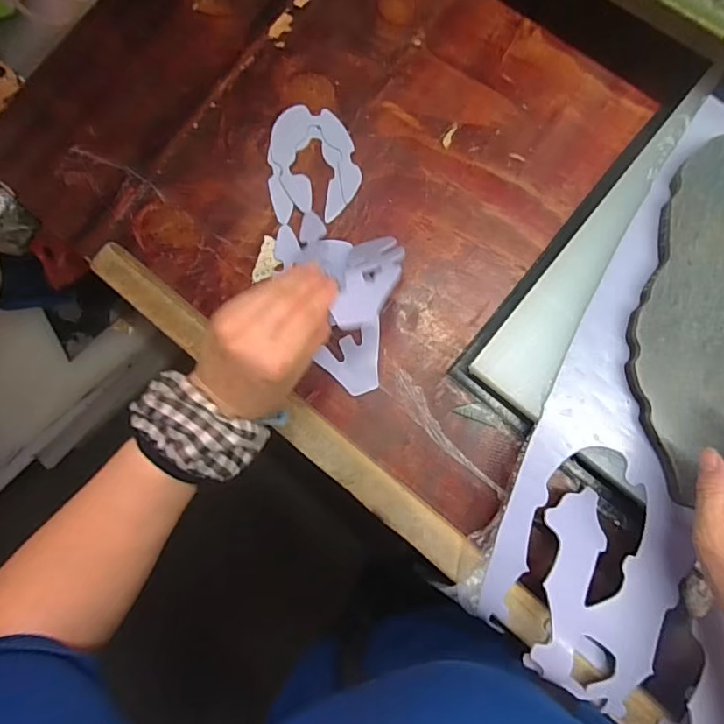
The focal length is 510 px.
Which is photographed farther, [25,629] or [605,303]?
[605,303]

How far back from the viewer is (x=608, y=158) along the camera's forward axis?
0.455 meters

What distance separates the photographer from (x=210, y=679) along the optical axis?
134.4cm

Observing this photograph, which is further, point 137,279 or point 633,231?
point 137,279

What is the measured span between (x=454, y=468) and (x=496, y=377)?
93mm

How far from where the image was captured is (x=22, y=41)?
2.576ft

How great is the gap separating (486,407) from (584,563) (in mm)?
141

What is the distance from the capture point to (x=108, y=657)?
128.4 cm

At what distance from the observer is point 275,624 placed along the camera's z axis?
4.480ft

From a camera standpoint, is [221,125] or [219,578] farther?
[219,578]

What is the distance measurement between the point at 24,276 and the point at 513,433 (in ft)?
3.788

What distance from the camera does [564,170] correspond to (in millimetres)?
462

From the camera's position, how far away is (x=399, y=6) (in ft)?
1.622

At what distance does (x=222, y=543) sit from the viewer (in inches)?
55.72

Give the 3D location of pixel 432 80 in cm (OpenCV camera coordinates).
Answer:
(7.1, -27.7, 48.4)

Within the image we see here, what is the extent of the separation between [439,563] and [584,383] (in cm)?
18.8

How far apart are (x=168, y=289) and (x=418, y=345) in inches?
9.46

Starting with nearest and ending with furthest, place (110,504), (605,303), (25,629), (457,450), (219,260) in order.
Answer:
(25,629) < (110,504) < (605,303) < (457,450) < (219,260)

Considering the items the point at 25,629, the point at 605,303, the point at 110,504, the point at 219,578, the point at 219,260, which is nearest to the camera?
the point at 25,629

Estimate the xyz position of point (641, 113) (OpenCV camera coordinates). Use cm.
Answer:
(26.3, -23.4, 45.6)

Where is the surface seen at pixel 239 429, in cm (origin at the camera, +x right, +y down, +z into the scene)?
(-8.1, 4.4, 35.3)

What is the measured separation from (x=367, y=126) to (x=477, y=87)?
113 mm

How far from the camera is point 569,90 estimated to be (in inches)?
18.25
